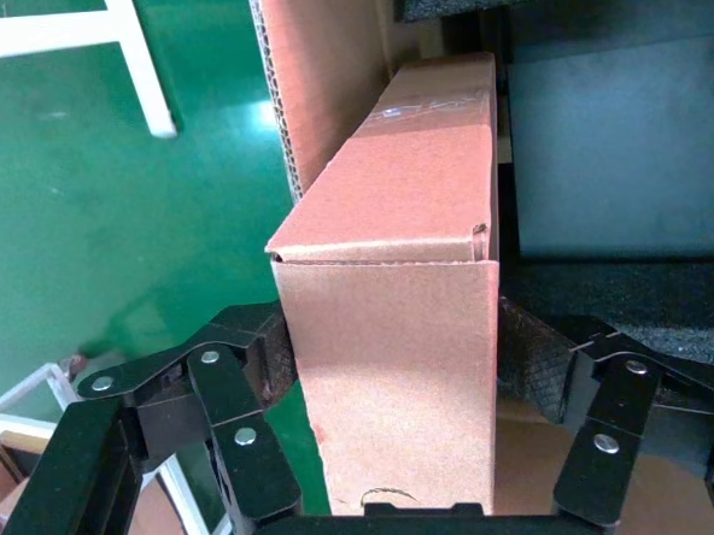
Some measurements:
The camera's distance to the surface at column 37, row 354 is greater than its distance to the surface at column 200, row 109 by 0.751 m.
Straight-line distance, the surface at column 163, row 124 to the surface at column 181, row 134: 0.041 m.
Looking at the surface at column 633, row 301 and the surface at column 94, row 188, the camera sits closer to the surface at column 633, row 301.
From the look of it, the surface at column 181, row 134 is 1.117 m from the camera.
Checking the surface at column 403, row 13 against the surface at column 163, row 124, the farther from the camera turns out to be the surface at column 163, row 124.
The surface at column 94, row 188 lies at a distance from the surface at column 37, row 354 of about 0.873 m.
